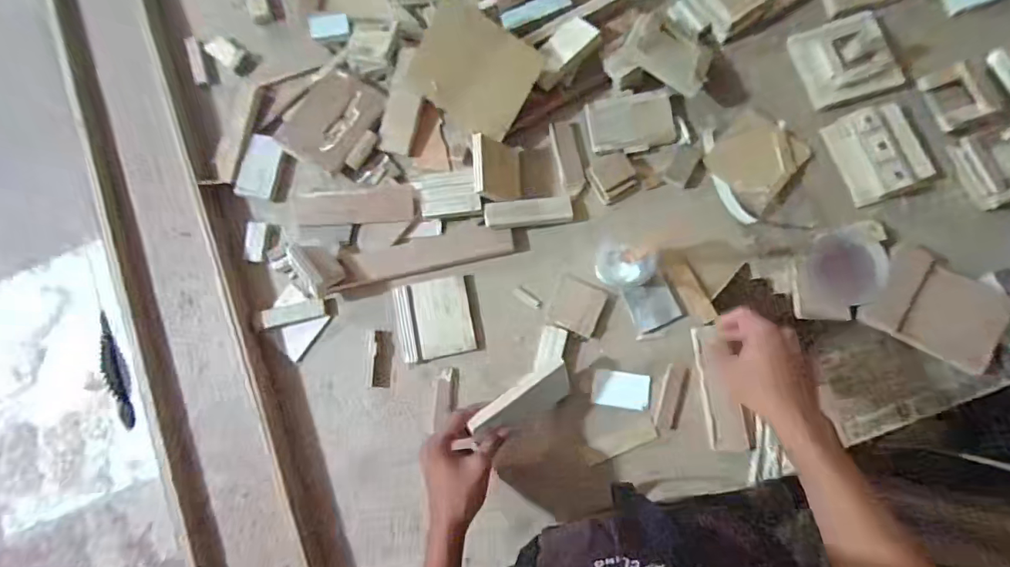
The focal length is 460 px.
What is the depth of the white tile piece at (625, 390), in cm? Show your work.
Opposite edges: (592, 384), (651, 393)
Real span ≈ 7.8 cm
Span in pixels = sqrt((651 - 592)^2 + (393 - 384)^2) = 60 px
Distance from the camera = focal length * real span / span in pixels = 460 * 7.8 / 60 = 59.8 cm
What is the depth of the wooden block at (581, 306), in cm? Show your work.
Opposite edges: (551, 296), (600, 317)
Real span ≈ 7.1 cm
Span in pixels = sqrt((600 - 551)^2 + (317 - 296)^2) = 53 px
Distance from the camera = focal length * real span / span in pixels = 460 * 7.1 / 53 = 61.6 cm
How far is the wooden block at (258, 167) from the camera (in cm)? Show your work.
Opposite edges: (269, 136), (251, 197)
Real span ≈ 9.7 cm
Span in pixels = sqrt((269 - 251)^2 + (197 - 136)^2) = 64 px
Distance from the camera = focal length * real span / span in pixels = 460 * 9.7 / 64 = 69.7 cm
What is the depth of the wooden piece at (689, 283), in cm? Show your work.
Opposite edges: (666, 252), (710, 324)
Real span ≈ 11.1 cm
Span in pixels = sqrt((710 - 666)^2 + (324 - 252)^2) = 84 px
Distance from the camera = focal length * real span / span in pixels = 460 * 11.1 / 84 = 60.8 cm
